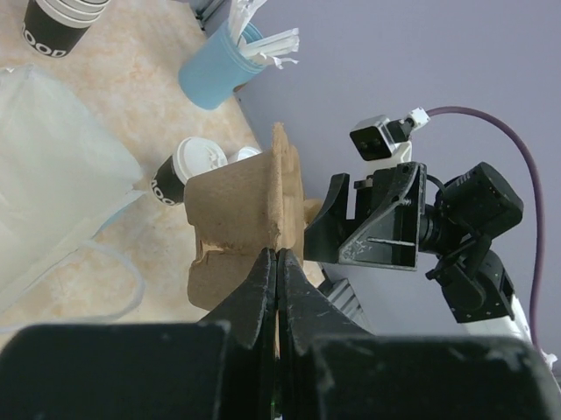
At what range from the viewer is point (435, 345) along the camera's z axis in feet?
0.106

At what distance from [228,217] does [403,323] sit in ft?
2.666

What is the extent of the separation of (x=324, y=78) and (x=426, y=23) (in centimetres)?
22.1

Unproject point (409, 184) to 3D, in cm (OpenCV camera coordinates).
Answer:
(11.5, -2.3, 33.9)

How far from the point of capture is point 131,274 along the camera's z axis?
0.549 m

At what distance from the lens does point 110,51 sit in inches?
25.80

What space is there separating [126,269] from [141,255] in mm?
32

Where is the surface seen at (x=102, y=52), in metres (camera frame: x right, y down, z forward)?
(-0.305, -0.269, 0.640)

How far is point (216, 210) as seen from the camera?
18.0 centimetres

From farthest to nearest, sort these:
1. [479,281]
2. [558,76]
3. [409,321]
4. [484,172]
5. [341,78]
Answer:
1. [409,321]
2. [341,78]
3. [558,76]
4. [479,281]
5. [484,172]

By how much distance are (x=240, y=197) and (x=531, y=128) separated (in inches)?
25.65

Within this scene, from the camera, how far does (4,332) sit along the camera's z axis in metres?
0.419

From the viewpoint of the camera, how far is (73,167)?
12.75 inches

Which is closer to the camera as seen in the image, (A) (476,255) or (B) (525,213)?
(A) (476,255)

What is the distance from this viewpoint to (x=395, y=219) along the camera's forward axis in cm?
34.6

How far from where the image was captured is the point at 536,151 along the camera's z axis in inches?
25.14

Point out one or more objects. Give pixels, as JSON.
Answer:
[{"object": "takeout coffee", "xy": [193, 167]}]

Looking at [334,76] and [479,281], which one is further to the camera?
[334,76]
